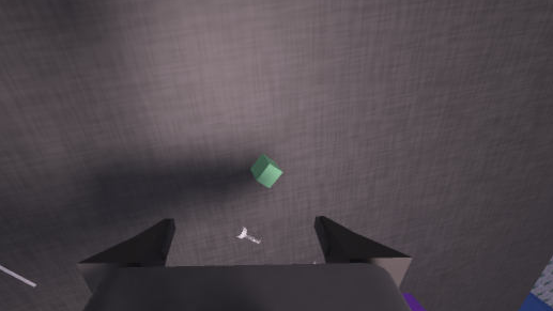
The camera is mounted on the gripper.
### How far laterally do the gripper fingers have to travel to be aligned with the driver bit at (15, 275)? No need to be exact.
248mm left

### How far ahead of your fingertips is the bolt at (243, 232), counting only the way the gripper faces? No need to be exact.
107mm

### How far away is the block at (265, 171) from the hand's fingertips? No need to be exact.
106mm

